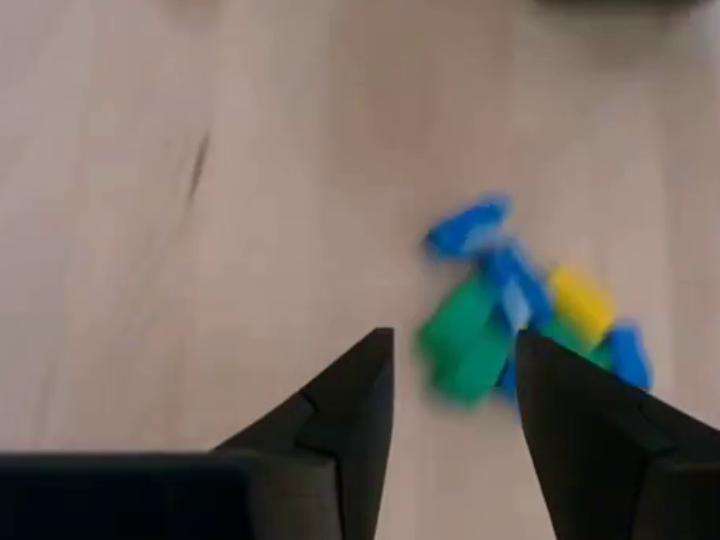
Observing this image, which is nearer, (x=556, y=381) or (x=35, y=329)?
(x=556, y=381)

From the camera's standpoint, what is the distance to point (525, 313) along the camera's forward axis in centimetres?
22.2

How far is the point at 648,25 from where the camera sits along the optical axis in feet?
0.95

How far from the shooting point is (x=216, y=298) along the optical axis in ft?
0.69

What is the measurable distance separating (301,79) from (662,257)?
21.1cm

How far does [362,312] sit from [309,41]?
0.422 ft

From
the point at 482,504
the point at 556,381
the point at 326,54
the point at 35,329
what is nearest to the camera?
the point at 556,381

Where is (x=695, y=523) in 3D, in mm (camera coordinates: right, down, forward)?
(33, 25, 47)

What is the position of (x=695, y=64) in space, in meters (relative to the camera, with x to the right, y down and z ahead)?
(0.209, -0.128, 0.293)

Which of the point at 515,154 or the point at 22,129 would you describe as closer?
the point at 22,129

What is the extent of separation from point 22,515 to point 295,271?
184mm

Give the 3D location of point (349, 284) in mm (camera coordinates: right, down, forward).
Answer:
(-4, 6, 223)

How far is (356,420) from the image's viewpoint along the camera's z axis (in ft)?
0.22

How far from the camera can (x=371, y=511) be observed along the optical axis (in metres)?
0.08

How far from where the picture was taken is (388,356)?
0.304 feet

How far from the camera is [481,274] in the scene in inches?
9.09

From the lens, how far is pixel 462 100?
25.2 cm

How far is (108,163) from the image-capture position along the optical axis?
0.21m

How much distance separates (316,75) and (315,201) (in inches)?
2.38

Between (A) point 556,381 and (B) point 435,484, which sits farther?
(B) point 435,484

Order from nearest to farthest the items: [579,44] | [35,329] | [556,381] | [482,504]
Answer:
[556,381] < [35,329] < [482,504] < [579,44]

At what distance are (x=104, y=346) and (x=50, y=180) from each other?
2.64 inches
